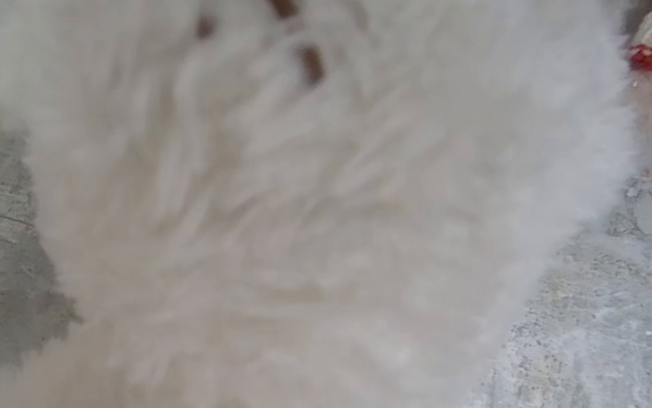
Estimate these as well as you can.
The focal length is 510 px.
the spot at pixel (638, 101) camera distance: 199 mm
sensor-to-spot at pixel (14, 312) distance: 126 mm
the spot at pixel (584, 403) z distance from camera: 174 mm
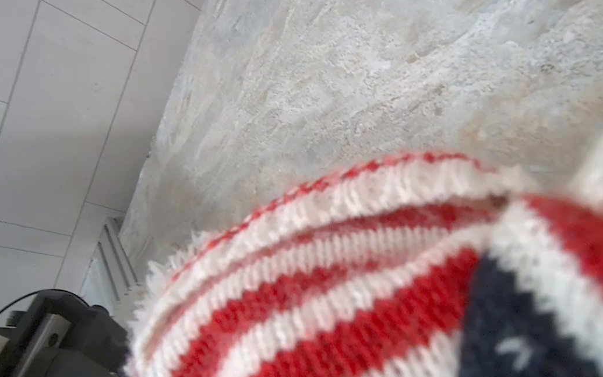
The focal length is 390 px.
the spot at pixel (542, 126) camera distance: 184 mm
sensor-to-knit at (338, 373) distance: 53 mm
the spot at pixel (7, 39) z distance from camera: 573 mm
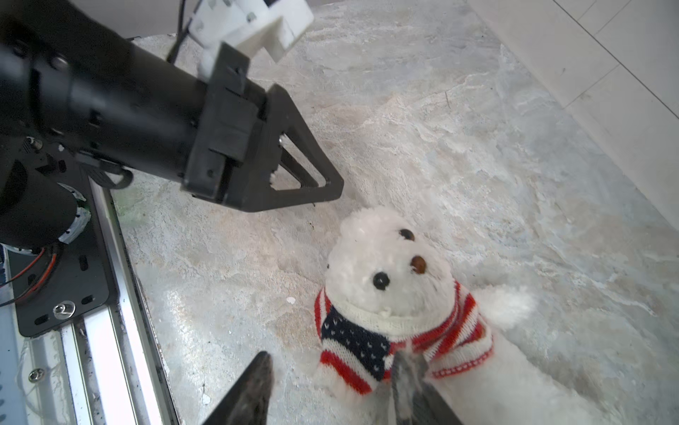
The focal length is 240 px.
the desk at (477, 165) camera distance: 362 mm
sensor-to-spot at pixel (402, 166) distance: 341 mm
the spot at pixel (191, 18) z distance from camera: 141 mm
